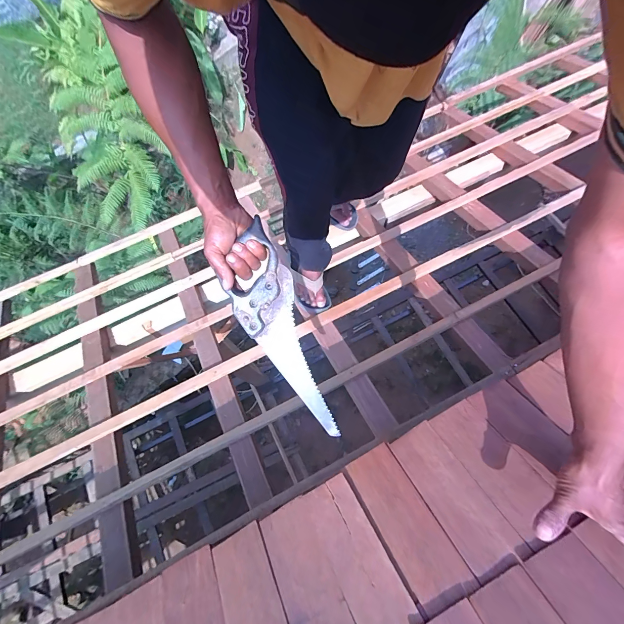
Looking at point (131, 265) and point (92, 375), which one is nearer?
point (92, 375)

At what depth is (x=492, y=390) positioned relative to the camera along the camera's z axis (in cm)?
54.9

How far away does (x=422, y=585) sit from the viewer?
1.294ft

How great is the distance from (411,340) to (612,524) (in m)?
0.592

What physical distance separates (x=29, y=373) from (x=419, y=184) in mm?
1780

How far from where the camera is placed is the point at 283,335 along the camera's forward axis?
50.3cm

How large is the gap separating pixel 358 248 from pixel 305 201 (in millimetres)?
572

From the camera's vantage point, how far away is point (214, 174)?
43.6 centimetres

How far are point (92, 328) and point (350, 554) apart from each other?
117.8 centimetres

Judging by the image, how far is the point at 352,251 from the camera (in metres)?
1.189

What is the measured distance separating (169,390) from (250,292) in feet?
2.023

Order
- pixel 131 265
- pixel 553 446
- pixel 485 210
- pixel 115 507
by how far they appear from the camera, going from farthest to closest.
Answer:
pixel 131 265, pixel 485 210, pixel 115 507, pixel 553 446

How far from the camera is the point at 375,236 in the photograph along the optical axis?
117.4cm

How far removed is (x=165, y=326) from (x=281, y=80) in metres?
1.000

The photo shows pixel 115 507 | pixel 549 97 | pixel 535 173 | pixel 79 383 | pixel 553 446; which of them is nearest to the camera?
pixel 553 446

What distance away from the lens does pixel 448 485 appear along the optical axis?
46.2 cm

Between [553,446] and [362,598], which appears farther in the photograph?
[553,446]

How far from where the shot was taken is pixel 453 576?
0.394 metres

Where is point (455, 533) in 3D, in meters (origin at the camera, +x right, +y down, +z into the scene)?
(0.198, 0.307, 0.423)

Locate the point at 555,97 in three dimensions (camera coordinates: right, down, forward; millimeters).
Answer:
(1186, -1049, 1558)

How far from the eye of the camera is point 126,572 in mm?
718

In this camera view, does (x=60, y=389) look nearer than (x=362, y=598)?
No

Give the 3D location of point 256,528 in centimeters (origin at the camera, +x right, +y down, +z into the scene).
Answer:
(-8.9, 34.5, 47.7)
